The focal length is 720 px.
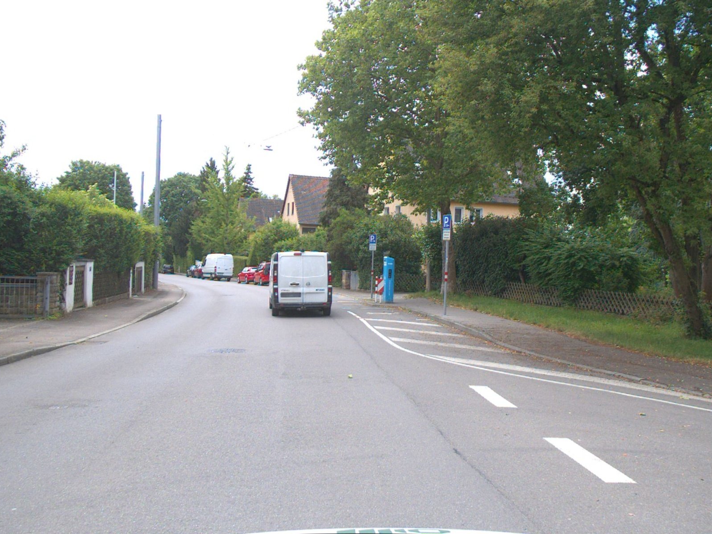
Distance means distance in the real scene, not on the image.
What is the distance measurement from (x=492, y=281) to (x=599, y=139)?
17.1m

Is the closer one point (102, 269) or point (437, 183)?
point (102, 269)

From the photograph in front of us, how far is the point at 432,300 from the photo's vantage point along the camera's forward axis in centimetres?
2963

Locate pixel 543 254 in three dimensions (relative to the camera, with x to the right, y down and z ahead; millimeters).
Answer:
(7266, -457, 27818)

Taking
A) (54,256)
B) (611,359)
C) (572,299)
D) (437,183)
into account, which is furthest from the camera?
(437,183)

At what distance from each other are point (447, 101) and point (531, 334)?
545 centimetres

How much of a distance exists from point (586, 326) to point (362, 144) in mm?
13463

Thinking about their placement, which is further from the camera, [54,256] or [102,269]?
[102,269]

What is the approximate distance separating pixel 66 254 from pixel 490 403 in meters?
14.2

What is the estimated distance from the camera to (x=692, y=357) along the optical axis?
1275 centimetres

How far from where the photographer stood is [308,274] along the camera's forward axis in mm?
21396

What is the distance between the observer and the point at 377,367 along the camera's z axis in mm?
11213

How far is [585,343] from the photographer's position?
15075 millimetres

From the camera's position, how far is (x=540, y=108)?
1361cm

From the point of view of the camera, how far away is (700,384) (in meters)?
10.6

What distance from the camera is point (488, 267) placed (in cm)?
3121

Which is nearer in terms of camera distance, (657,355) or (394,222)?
(657,355)

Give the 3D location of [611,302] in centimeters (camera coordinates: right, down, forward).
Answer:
(874, 115, 2455)

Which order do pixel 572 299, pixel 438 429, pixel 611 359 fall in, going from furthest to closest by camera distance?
pixel 572 299
pixel 611 359
pixel 438 429

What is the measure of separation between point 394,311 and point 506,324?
7112mm

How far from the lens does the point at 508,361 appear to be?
492 inches

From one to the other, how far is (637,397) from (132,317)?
14.7 m

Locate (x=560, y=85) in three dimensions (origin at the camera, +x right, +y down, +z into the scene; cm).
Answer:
(355, -301, 1247)
